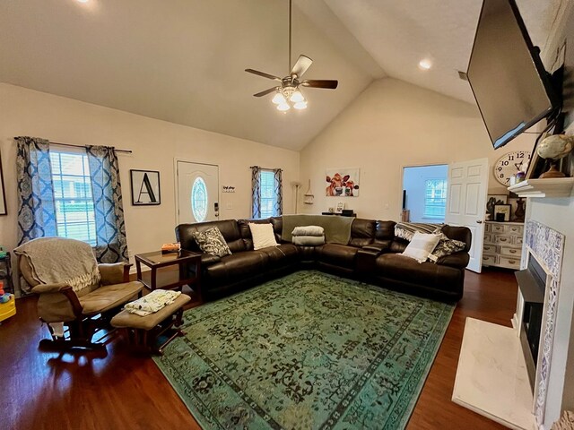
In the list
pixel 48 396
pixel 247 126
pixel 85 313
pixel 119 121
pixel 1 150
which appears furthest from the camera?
pixel 247 126

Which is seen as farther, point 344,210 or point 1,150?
point 344,210

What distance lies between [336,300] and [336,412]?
5.06 ft

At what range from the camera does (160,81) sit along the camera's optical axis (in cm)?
363

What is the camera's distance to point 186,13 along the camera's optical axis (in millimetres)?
2912

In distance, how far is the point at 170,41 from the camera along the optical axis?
315cm

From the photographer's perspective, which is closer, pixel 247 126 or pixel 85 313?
pixel 85 313

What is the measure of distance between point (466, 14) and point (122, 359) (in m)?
4.17

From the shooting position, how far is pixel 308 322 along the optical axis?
2.48 meters

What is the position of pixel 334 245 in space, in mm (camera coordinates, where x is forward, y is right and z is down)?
(4117, 822, 515)

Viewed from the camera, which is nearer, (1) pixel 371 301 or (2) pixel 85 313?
(2) pixel 85 313

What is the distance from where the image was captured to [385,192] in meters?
5.69

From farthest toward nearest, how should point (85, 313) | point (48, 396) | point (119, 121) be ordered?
point (119, 121) → point (85, 313) → point (48, 396)

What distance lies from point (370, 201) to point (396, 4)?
406 centimetres

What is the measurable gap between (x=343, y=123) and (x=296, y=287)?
4.63m

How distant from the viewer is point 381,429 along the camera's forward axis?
1.38m

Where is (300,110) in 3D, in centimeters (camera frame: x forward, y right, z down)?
(543, 29, -236)

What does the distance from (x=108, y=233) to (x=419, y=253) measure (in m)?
4.65

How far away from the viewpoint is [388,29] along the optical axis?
3064 mm

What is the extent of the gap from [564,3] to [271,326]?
10.5ft

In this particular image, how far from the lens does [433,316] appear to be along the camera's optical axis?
8.63 feet

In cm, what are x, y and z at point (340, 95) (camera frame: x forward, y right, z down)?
(554, 123, -276)

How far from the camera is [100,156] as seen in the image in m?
3.64
